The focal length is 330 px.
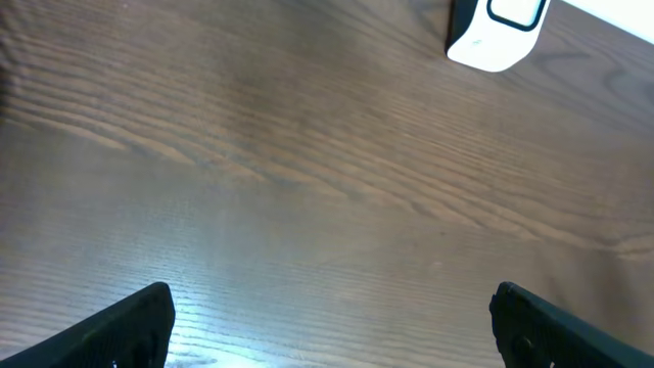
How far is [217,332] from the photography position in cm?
32.8

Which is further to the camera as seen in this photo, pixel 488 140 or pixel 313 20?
pixel 488 140

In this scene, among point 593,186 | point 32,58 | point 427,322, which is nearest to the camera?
point 32,58

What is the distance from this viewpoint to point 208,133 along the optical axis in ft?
1.098

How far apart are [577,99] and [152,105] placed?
0.558m

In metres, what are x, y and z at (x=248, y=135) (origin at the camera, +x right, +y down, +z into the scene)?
(-0.084, -0.052, 0.346)

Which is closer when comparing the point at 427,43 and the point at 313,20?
the point at 313,20

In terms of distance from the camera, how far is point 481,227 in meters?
0.420

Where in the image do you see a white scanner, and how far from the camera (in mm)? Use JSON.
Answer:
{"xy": [496, 32], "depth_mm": 366}

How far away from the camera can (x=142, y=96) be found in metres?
0.319

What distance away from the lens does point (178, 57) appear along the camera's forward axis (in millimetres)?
330

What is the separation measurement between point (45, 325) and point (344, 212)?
29.4cm

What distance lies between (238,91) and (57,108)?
162 millimetres

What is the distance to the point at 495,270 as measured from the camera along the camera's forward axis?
422mm

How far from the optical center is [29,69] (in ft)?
0.968

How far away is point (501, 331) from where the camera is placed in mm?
87

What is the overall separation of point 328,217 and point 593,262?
39.9 cm

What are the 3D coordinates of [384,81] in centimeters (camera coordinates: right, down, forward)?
(6.5, -12.3, 39.2)
